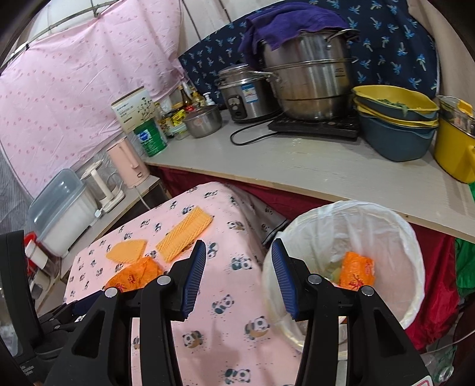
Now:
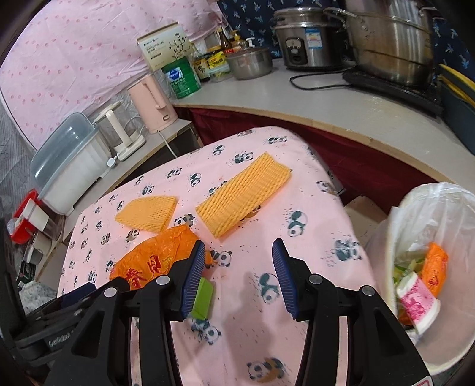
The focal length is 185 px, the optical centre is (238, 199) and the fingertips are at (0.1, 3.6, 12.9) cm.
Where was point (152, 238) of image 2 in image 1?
[130, 266]
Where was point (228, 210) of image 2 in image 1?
[174, 245]
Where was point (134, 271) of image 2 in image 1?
[120, 284]
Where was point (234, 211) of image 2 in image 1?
[177, 246]
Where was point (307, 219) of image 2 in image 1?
[218, 247]
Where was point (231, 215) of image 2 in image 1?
[175, 249]
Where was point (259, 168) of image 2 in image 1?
[192, 217]
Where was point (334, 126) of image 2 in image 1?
[248, 178]
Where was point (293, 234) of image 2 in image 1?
[210, 257]
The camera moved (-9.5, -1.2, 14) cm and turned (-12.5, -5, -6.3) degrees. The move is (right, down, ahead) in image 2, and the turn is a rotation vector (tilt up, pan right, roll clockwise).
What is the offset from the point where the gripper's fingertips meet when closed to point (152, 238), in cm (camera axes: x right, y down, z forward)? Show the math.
Match in image 1: (130, 266)
Lens distortion: too large to triangulate
Depth ≈ 22.7 cm
Right of the camera ≈ -11.7 cm
Down from the camera ≈ 5.3 cm
Offset = (right, down, depth) - fingertips = (-11.7, 5.3, 22.7) - (0.1, 3.6, 12.9) = (-11.8, 1.7, 9.8) cm
Would closing now pinch that exact spot? no
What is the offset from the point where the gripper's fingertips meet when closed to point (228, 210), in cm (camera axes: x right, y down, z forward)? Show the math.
Match in image 1: (174, 245)
Lens distortion: too large to triangulate
Depth ≈ 24.2 cm
Right of the camera = (x - centre x) × depth / focal length = (228 - 238) × 24.2 / 185 = -1.3 cm
Down from the camera = (y - centre y) × depth / focal length = (210 - 199) × 24.2 / 185 = 1.4 cm
Offset = (right, down, depth) - fingertips = (-1.3, 1.4, 24.2) - (0.1, 3.6, 12.9) = (-1.4, -2.2, 11.3) cm
Would closing now pinch that exact spot? no
